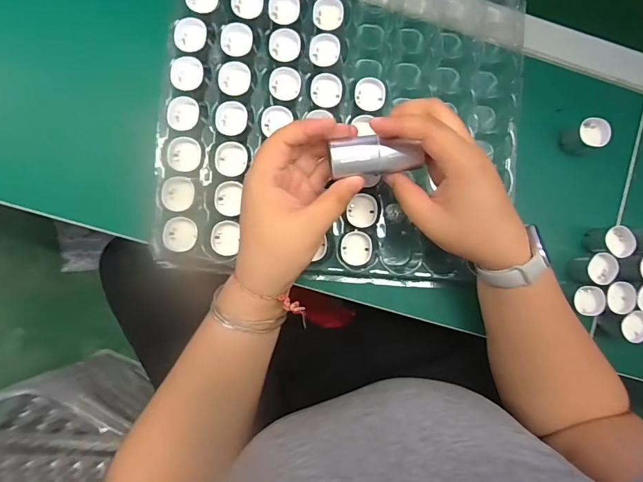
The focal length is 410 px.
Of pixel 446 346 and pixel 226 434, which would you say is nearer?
pixel 226 434

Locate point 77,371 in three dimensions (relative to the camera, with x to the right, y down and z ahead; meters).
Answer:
(-0.518, 0.280, 0.937)

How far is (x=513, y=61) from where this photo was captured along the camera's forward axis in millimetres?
388

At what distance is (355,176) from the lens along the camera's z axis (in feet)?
1.029

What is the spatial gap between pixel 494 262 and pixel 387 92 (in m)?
0.188

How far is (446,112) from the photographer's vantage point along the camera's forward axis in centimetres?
28.9

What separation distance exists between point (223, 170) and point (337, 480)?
26.8cm

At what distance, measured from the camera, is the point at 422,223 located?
0.307m

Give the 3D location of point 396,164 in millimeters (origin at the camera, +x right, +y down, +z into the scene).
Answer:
(59, -59, 314)

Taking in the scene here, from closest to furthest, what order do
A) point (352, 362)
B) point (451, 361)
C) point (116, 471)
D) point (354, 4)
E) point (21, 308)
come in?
1. point (116, 471)
2. point (354, 4)
3. point (451, 361)
4. point (352, 362)
5. point (21, 308)

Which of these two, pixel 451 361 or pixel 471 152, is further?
pixel 451 361

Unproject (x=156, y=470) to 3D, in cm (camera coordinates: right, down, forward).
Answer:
(-13.3, 18.6, 34.9)

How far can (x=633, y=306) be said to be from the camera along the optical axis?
37.1 centimetres

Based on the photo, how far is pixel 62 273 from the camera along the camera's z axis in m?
1.133

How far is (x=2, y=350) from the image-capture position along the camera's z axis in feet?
3.754

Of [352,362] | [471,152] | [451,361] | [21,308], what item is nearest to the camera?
[471,152]

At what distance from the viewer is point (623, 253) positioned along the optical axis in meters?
0.385

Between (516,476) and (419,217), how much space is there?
0.180 metres

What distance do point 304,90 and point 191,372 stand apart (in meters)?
0.270

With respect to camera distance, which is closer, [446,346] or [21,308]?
[446,346]

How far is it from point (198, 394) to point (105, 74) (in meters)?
0.465

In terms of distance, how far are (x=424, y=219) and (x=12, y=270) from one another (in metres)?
1.186

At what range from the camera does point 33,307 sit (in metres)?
1.142
